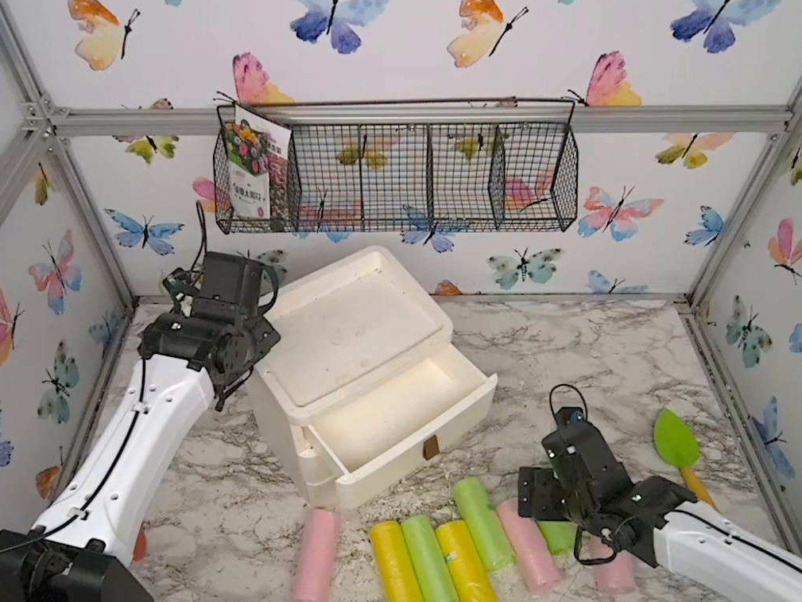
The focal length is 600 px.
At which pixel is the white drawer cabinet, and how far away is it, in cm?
(362, 369), 81.2 cm
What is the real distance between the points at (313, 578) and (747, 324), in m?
0.899
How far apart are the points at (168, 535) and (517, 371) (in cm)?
66.0
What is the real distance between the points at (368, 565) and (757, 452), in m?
0.716
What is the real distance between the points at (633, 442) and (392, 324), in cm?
48.2
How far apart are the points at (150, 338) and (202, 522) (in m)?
0.469
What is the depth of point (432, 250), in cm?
118.8
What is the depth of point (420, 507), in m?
0.945
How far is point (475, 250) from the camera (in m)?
1.192
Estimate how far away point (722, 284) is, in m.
1.208
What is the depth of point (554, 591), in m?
0.861
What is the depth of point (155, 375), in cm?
52.8
